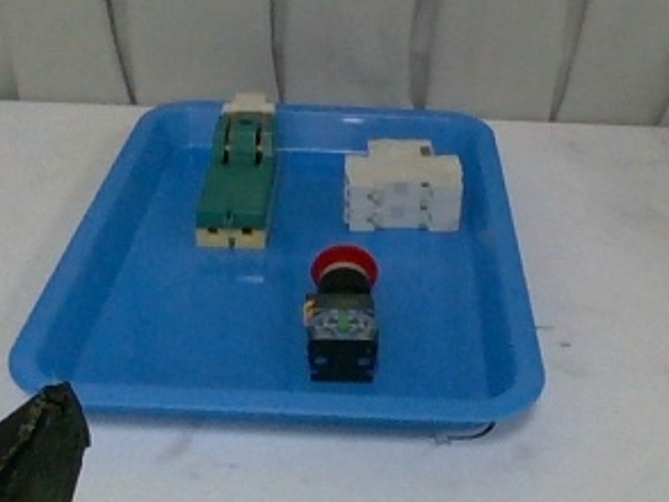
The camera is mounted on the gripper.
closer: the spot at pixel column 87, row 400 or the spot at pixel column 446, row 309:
spot at pixel column 87, row 400
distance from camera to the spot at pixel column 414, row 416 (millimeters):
427
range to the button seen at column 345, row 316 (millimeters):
478
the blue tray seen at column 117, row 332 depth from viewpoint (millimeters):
515
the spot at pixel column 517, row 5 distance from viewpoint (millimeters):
680
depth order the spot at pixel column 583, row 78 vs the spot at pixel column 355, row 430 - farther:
spot at pixel column 583, row 78
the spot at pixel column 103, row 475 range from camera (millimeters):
438
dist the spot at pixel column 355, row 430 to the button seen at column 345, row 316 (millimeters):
58
